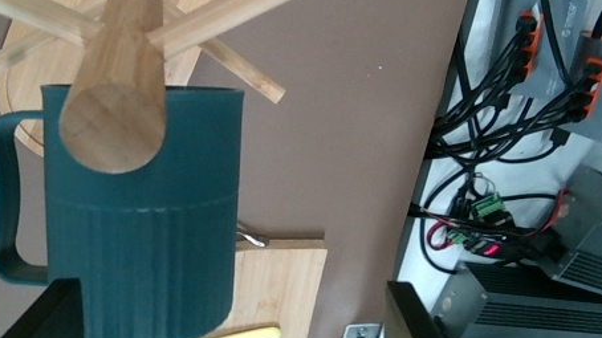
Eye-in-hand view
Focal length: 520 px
Where is the cup at (150, 231) left-right relative to the gripper fingers, and how far? [centimeters]
2.6 centimetres left.
